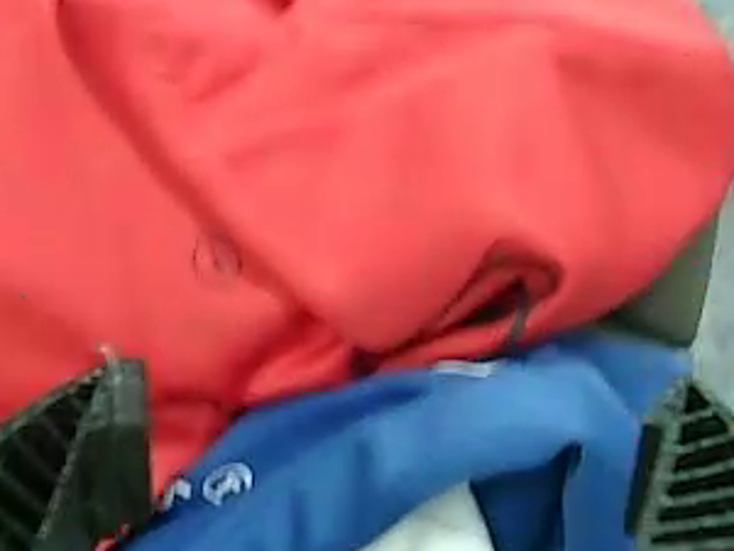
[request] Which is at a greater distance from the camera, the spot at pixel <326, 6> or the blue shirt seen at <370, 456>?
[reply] The spot at pixel <326, 6>.
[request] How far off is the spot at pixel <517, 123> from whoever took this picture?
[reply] 263 mm.
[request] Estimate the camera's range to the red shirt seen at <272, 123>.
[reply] 252 mm.
